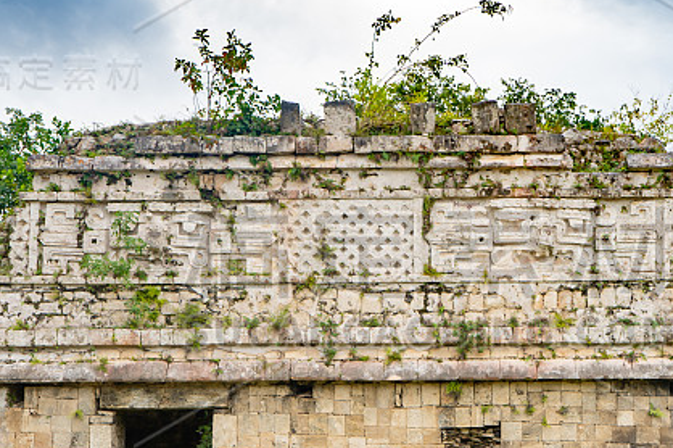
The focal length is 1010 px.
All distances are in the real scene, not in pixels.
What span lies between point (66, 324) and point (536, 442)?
546cm

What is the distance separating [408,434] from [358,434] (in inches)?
21.9

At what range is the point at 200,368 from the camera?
11.3 meters

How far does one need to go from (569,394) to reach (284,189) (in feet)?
13.2

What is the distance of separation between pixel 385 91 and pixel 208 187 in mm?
5025

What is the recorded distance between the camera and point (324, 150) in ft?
38.8

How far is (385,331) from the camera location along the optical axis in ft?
37.4

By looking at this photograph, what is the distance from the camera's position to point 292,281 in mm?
11638

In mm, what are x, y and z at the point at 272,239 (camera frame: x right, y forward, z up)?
(-724, 11784, -180)

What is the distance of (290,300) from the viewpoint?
1162 centimetres

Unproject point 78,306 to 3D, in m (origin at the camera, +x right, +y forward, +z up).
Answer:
(-2.91, 11.76, -0.95)

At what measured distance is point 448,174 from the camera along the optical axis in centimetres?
1178

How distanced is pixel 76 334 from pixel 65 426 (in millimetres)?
1027

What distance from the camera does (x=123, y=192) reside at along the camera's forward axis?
12.0 metres

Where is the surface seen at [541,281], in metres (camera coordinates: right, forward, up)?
(2.35, 11.47, -0.65)

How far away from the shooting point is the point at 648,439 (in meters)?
11.1

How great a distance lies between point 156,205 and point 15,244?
1664 millimetres

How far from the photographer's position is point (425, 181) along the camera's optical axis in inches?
463
